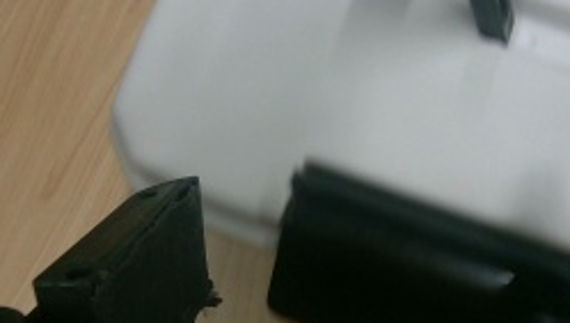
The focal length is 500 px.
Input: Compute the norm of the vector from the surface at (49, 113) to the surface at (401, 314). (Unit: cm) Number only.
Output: 25.1
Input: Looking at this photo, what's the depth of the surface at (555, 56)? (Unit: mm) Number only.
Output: 120
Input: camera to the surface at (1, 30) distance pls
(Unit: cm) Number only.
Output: 31.3
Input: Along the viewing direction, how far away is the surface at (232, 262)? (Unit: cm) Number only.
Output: 26.1
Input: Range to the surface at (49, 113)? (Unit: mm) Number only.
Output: 296
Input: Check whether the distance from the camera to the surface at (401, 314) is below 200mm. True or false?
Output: True.
